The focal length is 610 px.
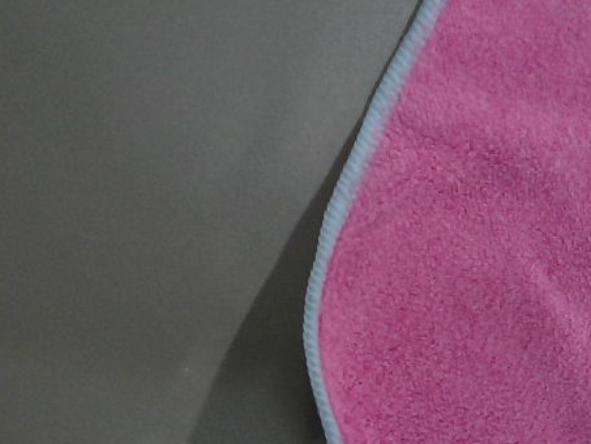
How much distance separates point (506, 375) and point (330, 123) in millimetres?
104

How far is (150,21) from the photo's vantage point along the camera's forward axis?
0.164 metres

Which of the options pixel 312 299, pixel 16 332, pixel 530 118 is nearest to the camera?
pixel 16 332

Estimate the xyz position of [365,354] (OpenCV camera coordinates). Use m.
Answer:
(0.022, 0.041, 0.184)

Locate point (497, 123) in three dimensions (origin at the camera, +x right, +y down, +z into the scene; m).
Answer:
(0.066, -0.032, 0.196)

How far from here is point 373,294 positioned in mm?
185

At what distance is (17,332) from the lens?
0.510 feet

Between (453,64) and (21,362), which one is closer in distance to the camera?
(21,362)

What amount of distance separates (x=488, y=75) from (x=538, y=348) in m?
0.095

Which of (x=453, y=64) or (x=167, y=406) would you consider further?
(x=453, y=64)

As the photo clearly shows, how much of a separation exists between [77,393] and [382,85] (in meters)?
0.122

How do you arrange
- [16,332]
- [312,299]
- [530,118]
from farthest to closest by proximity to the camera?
[530,118] → [312,299] → [16,332]

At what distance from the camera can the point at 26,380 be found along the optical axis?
0.156m

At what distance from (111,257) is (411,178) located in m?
0.091

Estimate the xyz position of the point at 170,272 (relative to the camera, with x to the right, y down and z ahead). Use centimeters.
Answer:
(-3.4, 1.4, 16.7)

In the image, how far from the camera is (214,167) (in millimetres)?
170

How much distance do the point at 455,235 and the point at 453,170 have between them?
0.069 ft

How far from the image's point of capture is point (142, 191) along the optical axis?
164 millimetres

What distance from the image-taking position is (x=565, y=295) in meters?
0.207

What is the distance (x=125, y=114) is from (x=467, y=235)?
0.110 meters

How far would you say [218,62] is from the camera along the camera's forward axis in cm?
17.0

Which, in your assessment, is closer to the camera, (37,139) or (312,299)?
(37,139)

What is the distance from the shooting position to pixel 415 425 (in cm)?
18.9
